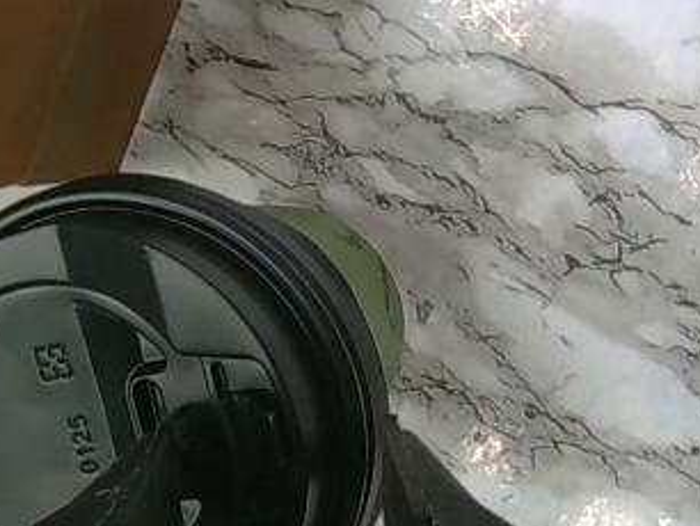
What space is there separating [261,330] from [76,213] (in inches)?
1.55

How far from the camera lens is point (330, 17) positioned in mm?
254

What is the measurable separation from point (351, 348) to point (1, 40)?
0.101 metres

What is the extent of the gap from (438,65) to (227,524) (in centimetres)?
14.5

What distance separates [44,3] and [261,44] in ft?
0.247

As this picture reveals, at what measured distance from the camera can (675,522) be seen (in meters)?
0.249

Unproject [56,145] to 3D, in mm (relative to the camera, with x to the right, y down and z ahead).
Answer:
(-76, -30, 231)

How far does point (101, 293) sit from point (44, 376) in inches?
0.78

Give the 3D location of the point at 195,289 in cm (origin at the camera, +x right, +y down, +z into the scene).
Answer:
(-2.5, 0.4, 14.6)

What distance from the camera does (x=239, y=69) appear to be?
262 mm

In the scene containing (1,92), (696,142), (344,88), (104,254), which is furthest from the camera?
(344,88)

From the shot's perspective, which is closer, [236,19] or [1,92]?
[1,92]

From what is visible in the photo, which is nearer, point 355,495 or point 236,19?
point 355,495

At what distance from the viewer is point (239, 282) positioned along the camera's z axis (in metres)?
0.149

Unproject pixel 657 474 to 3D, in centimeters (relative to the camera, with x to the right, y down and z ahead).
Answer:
(8.5, 5.9, 24.9)

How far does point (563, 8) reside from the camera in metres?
0.238

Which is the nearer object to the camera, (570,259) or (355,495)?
(355,495)

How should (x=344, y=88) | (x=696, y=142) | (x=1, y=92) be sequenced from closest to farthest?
(x=1, y=92) < (x=696, y=142) < (x=344, y=88)

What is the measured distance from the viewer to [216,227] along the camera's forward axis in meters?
0.154

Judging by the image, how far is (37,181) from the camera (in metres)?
0.233

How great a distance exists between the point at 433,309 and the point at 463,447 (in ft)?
0.137

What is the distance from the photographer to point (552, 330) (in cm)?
25.0

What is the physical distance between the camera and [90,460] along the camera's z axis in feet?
0.510
